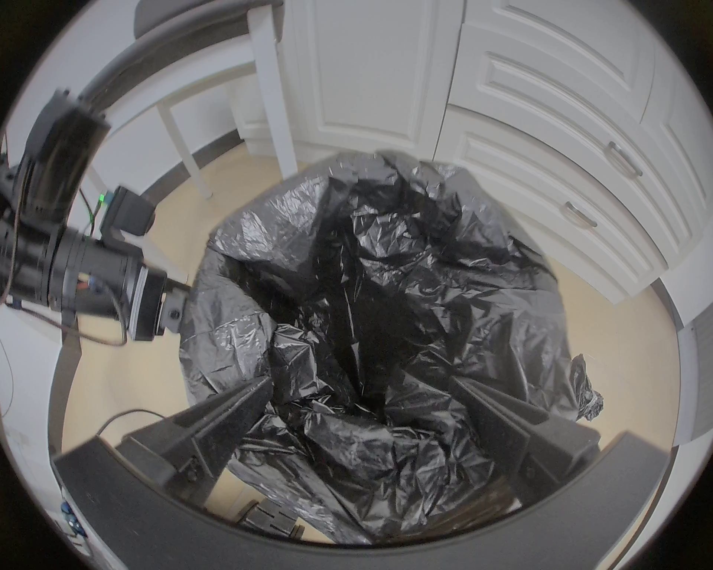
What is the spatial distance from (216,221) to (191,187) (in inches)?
15.71

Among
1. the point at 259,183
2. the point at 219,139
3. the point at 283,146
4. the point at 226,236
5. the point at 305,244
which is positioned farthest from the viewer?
the point at 219,139

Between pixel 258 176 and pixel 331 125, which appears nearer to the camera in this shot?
pixel 331 125

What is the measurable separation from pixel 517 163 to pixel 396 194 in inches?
16.22

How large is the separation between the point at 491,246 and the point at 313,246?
134mm

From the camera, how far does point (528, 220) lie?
1.279 feet

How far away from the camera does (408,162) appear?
0.457ft

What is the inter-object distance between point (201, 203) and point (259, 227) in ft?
2.245

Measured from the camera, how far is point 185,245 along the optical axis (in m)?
0.436

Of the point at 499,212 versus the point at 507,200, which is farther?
the point at 507,200

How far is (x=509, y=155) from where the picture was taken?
0.304 meters

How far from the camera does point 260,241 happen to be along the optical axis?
118 mm

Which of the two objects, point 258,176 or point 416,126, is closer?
point 416,126

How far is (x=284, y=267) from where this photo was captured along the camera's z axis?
0.427 ft

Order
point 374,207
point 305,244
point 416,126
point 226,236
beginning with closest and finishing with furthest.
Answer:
point 226,236 → point 305,244 → point 374,207 → point 416,126

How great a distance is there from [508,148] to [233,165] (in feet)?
3.234

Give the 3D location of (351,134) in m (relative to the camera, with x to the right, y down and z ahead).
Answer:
(-0.013, -0.428, 0.462)

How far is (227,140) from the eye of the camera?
0.720m

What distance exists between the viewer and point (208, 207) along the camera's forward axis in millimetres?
520

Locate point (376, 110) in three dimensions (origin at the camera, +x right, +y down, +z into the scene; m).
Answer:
(0.051, -0.434, 0.375)

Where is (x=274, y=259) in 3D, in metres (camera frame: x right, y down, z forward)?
(-0.055, -0.017, 0.124)

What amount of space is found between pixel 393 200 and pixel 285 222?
0.089 metres

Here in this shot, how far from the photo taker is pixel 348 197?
14.8 cm
